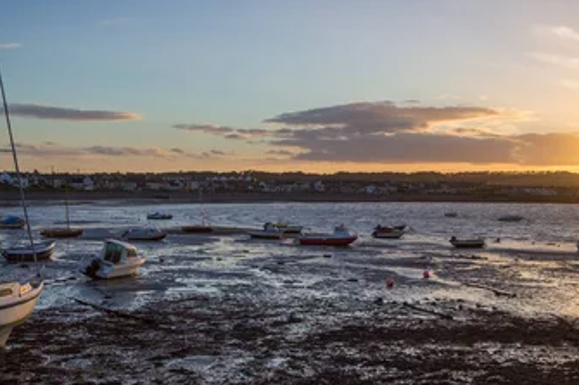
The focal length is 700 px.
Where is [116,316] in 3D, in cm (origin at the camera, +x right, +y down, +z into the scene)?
(-638, 463, 2599)

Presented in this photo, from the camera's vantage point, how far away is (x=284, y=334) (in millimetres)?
22922

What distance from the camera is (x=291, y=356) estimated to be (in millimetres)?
19730

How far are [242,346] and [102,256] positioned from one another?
62.1ft

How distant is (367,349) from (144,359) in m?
6.48

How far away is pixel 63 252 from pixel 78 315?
26.7 meters

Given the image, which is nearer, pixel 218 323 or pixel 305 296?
pixel 218 323

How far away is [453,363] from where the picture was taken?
1883cm

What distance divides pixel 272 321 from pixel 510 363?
9.20m

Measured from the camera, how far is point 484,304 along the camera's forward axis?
96.4ft

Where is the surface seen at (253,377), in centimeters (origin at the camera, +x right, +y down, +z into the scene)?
(-91, 468, 1744)

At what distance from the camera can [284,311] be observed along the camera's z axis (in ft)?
89.7

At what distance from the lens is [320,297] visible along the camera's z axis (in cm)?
3101

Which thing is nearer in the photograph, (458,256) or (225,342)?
(225,342)

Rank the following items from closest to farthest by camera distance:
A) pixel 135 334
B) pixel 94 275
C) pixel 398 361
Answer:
pixel 398 361 < pixel 135 334 < pixel 94 275

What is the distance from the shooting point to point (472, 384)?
16689 mm

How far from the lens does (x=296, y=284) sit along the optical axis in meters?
35.9

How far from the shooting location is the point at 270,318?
25.8 metres

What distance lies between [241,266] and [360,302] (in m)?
15.6

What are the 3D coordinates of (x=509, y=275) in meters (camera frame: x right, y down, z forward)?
(13.06, 4.95, 40.52)

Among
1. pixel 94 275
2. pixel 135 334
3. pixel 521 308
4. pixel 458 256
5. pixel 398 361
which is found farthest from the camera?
pixel 458 256

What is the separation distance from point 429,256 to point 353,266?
10.4 m

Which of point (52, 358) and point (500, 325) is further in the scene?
point (500, 325)
